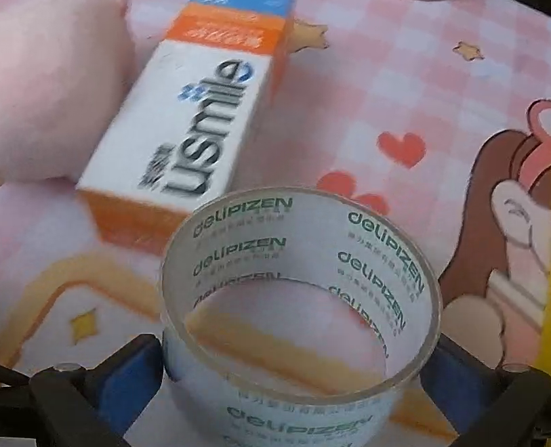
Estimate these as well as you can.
Give the 3D distance separating the spot at column 509, row 65 and the spot at column 489, row 15. Use cm.
Answer: 6.1 cm
I want to know how far the spot at column 148, row 213 is from the camera. Use cm.
Answer: 17.4 cm
Report the point-to-point distance between the spot at column 4, row 301 and the spot at column 52, row 240. Use cm.
Answer: 3.4 cm
Now find how far the spot at column 541, row 247 is from the spot at column 148, row 213. Use cm.
Answer: 17.7 cm
